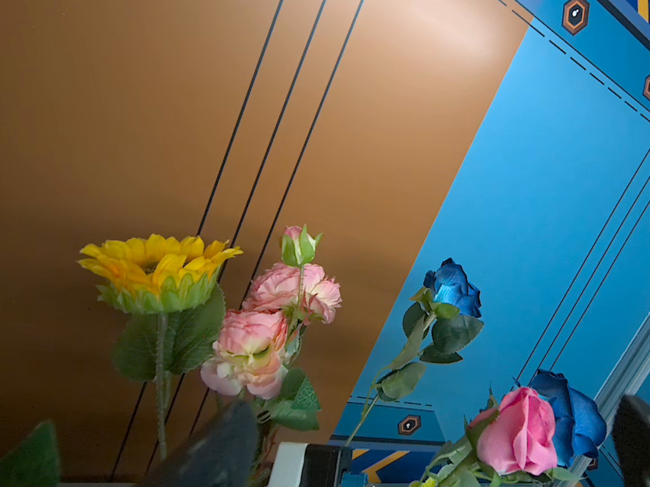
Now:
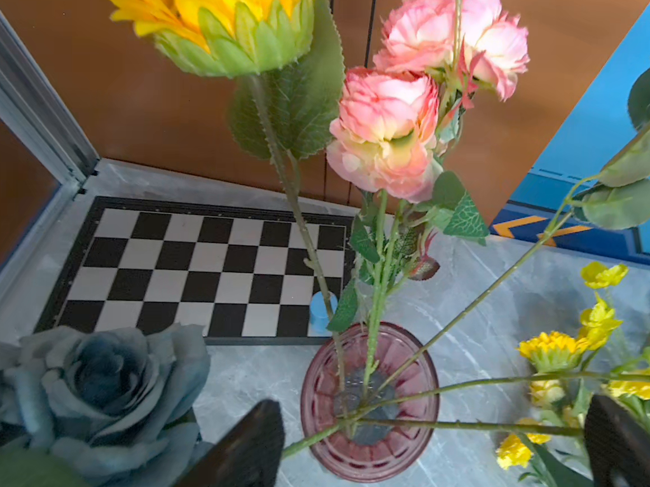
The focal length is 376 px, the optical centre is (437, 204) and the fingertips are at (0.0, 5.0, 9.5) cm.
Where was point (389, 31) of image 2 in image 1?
[258, 286]
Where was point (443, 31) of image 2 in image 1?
[292, 286]
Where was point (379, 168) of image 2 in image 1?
[246, 370]
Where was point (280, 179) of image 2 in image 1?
[157, 395]
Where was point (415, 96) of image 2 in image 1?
[273, 322]
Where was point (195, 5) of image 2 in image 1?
[165, 275]
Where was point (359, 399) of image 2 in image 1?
out of view
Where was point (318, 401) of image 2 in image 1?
out of view
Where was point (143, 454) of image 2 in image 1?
out of view
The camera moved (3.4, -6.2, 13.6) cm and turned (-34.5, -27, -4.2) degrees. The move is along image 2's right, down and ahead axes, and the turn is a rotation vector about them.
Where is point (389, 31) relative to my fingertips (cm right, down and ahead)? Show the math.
Same point in image 1: (258, 286)
Lens distortion: small
Corrected for the turn = (258, 286) rotated by (34.5, 27, 4.2) degrees = (451, 43)
Shift in x = 451 - 389 = 62 px
Pixels from centre = 451 - 437 = 14 px
Depth = (focal length * move right - pixels from centre * move ahead) / shift = (376 * 3.4 - 14 * 13.6) / 62 = (1278.4 - 190.4) / 62 = 1088 / 62 = 17.5 cm
Right of the camera ≈ -2.2 cm
Down from the camera ≈ -7.6 cm
Offset = (right, down, depth) - fingertips = (-2.2, -7.6, 17.5) - (0.0, 5.0, 9.5) = (-2.2, -12.6, 8.0) cm
Between the fingers? no
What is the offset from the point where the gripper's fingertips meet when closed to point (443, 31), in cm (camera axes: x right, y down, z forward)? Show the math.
Same point in image 1: (292, 286)
Lens distortion: small
Corrected for the turn = (292, 286) rotated by (34.5, 27, 4.2) degrees = (481, 44)
Shift in x = 481 - 443 = 38 px
Pixels from centre = 481 - 437 = 44 px
Depth = (focal length * move right - pixels from centre * move ahead) / shift = (376 * 3.4 - 44 * 13.6) / 38 = (1278.4 - 598.4) / 38 = 680 / 38 = 17.9 cm
Right of the camera ≈ 0.3 cm
Down from the camera ≈ -7.7 cm
Offset = (right, down, depth) - fingertips = (0.3, -7.7, 17.9) - (0.0, 5.0, 9.5) = (0.3, -12.7, 8.4) cm
Between the fingers? no
